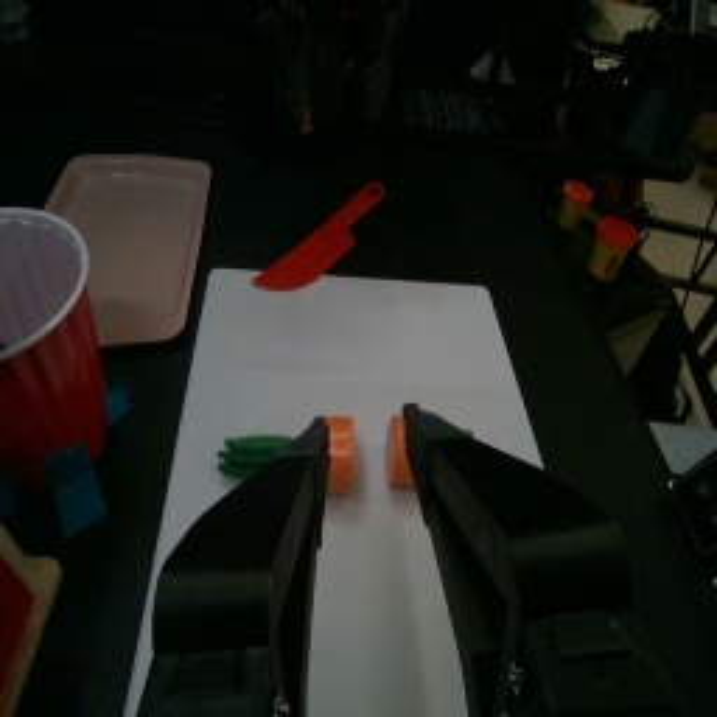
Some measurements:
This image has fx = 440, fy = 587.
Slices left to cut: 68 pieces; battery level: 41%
Q: What's the camera's distance to the red cup at pixel [43, 309]?
A: Around 0.248 m.
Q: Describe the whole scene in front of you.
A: My two black gripper fingers reach over a white board on a dark table, with orange toy pieces and a green leafy-looking piece near their tips. A red toy knife lies across the far edge of the board, and a pink tray and a red cup are off to the left. The background is dim, with two small yellow containers with red lids on the right.
Q: What's the camera depth reading for the pink tray at pixel [127, 203]?
A: Around 0.391 m.
Q: Please determine how far apart the red cup at pixel [43, 309] and the pink tray at pixel [127, 203] are.
A: Around 0.169 m.
Q: How much distance separates the camera from the white cutting board at pixel [365, 337]?
A: Around 0.346 m.
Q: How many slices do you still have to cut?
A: 68 pieces
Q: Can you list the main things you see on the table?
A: White board, red toy knife, pink tray, red cup, orange and green toy pieces, blue tape
